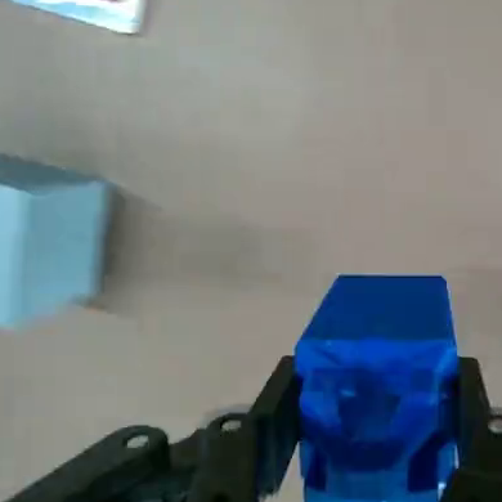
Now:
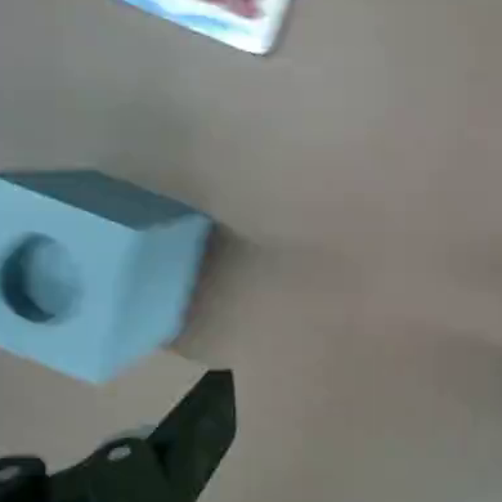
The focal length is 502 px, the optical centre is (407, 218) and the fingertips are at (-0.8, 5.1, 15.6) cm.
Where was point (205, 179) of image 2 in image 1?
[98, 151]
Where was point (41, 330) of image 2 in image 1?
out of view
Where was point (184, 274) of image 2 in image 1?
[89, 236]
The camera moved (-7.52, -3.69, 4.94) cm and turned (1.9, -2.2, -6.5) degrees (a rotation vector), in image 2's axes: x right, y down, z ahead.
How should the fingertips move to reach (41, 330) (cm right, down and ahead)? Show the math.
Same point in image 1: out of view, so can't triangulate
Depth ≈ 26.7 cm
Right of the camera ≈ -19.7 cm
Down from the camera ≈ 6.0 cm
From the fingertips = (right, down, depth) − fingertips = (-19.7, 6.0, 26.7) − (-0.8, 5.1, 15.6) = (-18.9, 0.9, 11.1) cm
Would closing now pinch that exact spot? no
